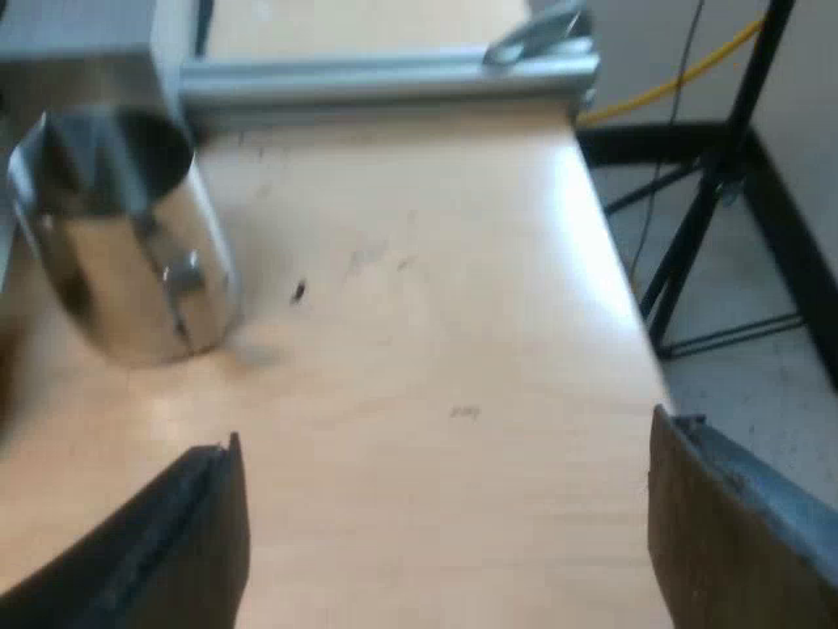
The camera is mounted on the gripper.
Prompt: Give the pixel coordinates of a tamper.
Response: not in the image

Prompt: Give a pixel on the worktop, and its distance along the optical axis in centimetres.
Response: column 432, row 302, 39.4 cm

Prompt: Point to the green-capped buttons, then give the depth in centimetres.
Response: not visible

